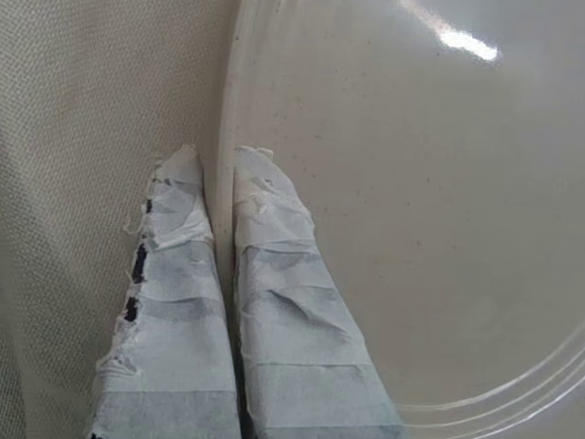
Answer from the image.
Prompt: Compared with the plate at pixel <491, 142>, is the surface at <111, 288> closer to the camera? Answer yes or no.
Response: Yes

